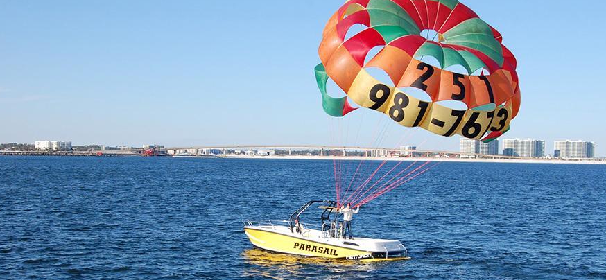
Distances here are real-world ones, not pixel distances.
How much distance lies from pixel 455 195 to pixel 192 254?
46.1m

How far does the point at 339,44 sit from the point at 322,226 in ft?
29.2

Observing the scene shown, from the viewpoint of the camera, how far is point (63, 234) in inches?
1338

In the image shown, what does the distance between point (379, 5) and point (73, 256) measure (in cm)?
1793

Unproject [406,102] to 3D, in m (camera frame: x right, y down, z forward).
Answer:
(3.68, -1.34, 21.33)

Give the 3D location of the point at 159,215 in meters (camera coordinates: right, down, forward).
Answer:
(-10.31, 5.44, 43.23)

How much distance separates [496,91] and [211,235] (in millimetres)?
19283

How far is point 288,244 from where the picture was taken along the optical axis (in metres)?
27.9

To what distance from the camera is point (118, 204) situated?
50.8 meters

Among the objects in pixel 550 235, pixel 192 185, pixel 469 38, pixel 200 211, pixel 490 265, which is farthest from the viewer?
pixel 192 185

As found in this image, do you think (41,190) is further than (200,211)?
Yes

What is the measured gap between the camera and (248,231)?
2992 centimetres

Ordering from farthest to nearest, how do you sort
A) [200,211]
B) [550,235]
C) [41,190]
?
[41,190]
[200,211]
[550,235]

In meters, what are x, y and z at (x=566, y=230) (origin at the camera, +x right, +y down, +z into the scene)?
(17.61, 6.04, 40.00)

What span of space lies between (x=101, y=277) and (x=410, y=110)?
1393cm

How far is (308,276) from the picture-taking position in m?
24.5

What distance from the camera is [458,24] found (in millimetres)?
23264

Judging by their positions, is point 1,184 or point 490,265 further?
point 1,184

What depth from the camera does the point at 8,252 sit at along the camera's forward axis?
2856 cm

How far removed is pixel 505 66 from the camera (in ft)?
77.8

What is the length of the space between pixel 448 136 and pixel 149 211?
29291mm

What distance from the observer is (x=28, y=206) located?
1877 inches

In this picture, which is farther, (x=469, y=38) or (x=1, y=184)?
(x=1, y=184)
